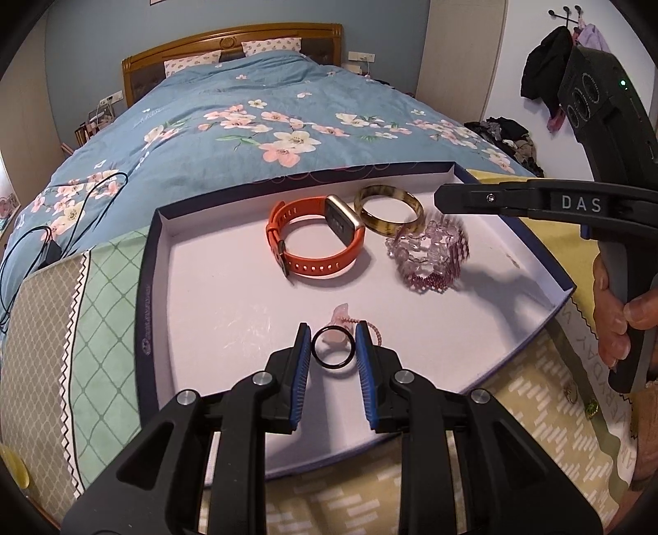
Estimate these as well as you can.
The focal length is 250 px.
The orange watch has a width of 6.3 cm.
